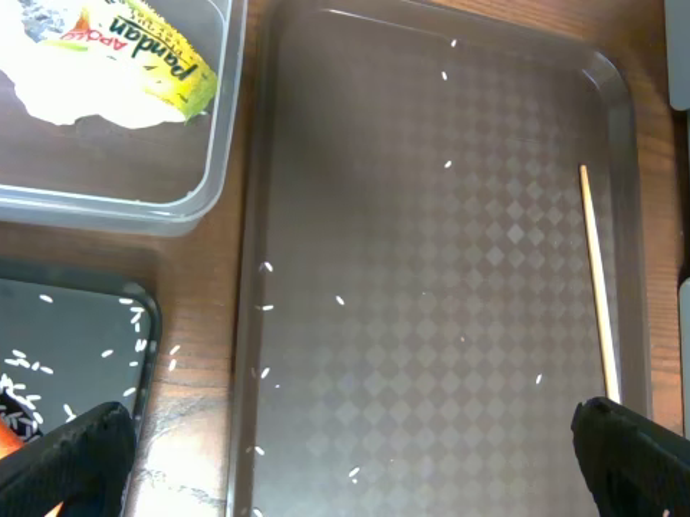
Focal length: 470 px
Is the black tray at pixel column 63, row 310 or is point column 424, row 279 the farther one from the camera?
Comparing point column 424, row 279 and the black tray at pixel column 63, row 310, the more distant object is point column 424, row 279.
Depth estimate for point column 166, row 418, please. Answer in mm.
The distance from the camera to point column 166, row 418 is 263 millimeters.
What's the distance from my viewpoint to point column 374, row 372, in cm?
From where the picture was taken, point column 374, row 372 is about 29.8 centimeters away.
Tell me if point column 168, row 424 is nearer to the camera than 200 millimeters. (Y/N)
N
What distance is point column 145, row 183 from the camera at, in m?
From where the picture was taken, point column 145, row 183 is about 0.279 meters away.
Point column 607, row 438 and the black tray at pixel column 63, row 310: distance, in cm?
The real-world distance between point column 607, row 438 and the black tray at pixel column 63, row 310 is approximately 26.4 centimeters.
